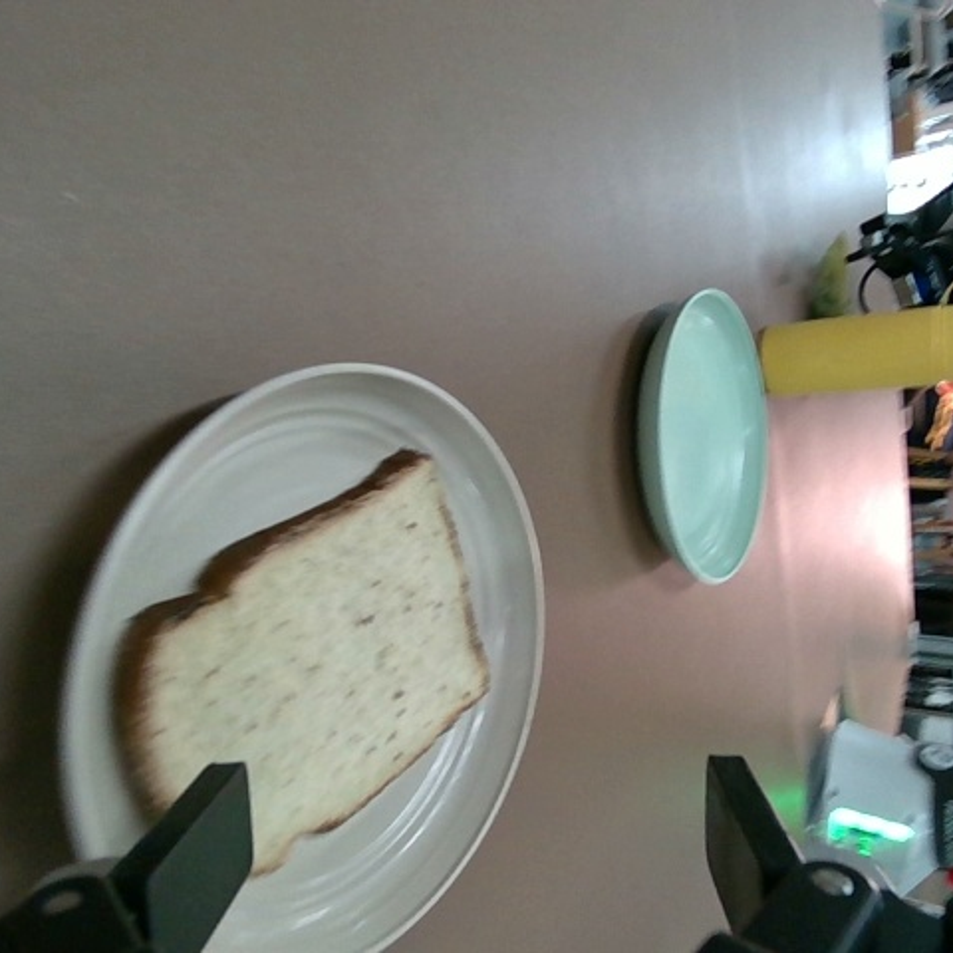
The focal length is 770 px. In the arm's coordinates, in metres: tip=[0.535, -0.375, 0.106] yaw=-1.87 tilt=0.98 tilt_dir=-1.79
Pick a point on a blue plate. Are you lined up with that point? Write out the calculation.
Blue plate: pixel (699, 415)
Where the gripper would land if lowered vertically: (212, 704)
Gap right in the image ≈ 0.406 m
Gap up in the image ≈ 0.101 m
Image right, in the arm's axes = (cos(yaw), sin(yaw)) = (cos(-1.87), sin(-1.87)) = (-0.295, -0.956)
Image up, in the arm's axes = (-sin(yaw), cos(yaw)) = (0.956, -0.295)
Move = gap right × image right + gap up × image up = 0.406 × (-0.295, -0.956) + 0.101 × (0.956, -0.295) = (-0.023, -0.418) m
New position = tip + move = (0.535, -0.375) + (-0.023, -0.418) = (0.512, -0.793) m
Length of the move = √((-0.023)² + (-0.418)²) = 0.419 m
Lined up (within 0.02 m)? 0.419 ≥ 0.02, so no
